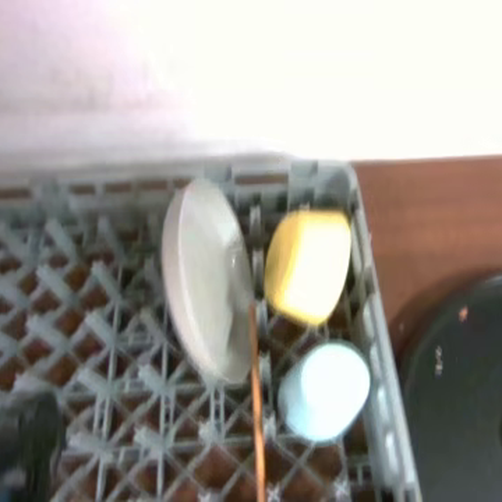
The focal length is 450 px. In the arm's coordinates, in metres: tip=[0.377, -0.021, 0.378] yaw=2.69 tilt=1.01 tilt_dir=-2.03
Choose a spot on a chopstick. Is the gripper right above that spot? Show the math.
Chopstick: pixel (251, 308)
Spot straight below the gripper: (277, 501)
Gap right in the picture ≈ -0.028 m
Gap up in the picture ≈ 0.171 m
Picture right, in the arm's axes = (cos(yaw), sin(yaw)) = (cos(2.69), sin(2.69)) = (-0.900, 0.436)
Picture up, in the arm's axes = (-sin(yaw), cos(yaw)) = (-0.436, -0.900)
Move = gap right × picture right + gap up × picture up = -0.028 × (-0.900, 0.436) + 0.171 × (-0.436, -0.900) = (-0.049, -0.166) m
Goal = tip + move = (0.377, -0.021) + (-0.049, -0.166) = (0.328, -0.187) m
Length of the move = √((-0.049)² + (-0.166)²) = 0.173 m
Lined up (within 0.02 m)? 0.173 ≥ 0.02, so no
